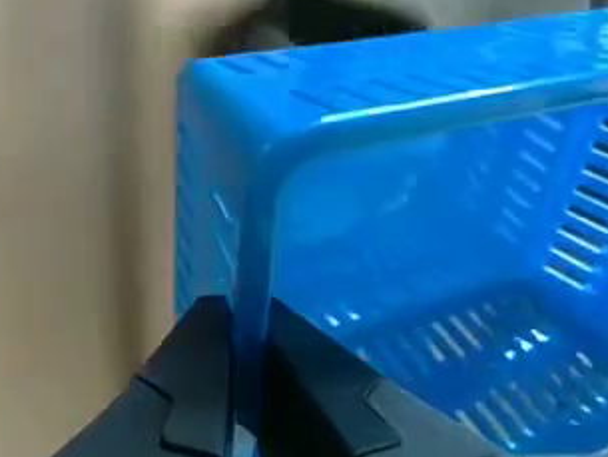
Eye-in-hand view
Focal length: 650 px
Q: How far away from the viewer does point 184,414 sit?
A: 6.6cm
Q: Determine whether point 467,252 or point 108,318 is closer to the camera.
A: point 467,252
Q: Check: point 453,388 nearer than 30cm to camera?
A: yes
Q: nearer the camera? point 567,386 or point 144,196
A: point 567,386
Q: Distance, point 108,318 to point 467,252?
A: 22.5cm
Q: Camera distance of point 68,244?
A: 33.6cm
